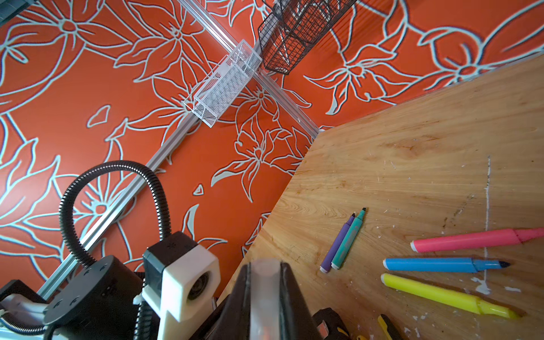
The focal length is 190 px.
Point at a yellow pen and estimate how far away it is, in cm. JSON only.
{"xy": [469, 302], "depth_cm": 19.4}
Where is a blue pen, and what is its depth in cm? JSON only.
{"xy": [446, 265], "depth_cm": 22.6}
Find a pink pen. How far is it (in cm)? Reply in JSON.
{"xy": [450, 241], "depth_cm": 23.7}
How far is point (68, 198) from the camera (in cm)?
18.0
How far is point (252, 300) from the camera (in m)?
0.07
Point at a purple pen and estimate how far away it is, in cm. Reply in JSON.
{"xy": [325, 266], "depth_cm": 36.1}
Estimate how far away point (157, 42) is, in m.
0.66
